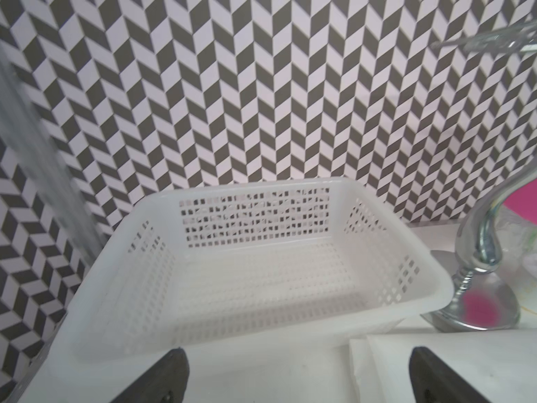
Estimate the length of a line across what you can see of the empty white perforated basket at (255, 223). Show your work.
Real span ≈ 35.6 cm
Edge pixels: (76, 293), (433, 258)
Apparent span = √((433 − 76)² + (293 − 258)²) = 359 px
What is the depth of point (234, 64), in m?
0.311
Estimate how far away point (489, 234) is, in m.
0.255
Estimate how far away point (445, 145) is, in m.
0.434
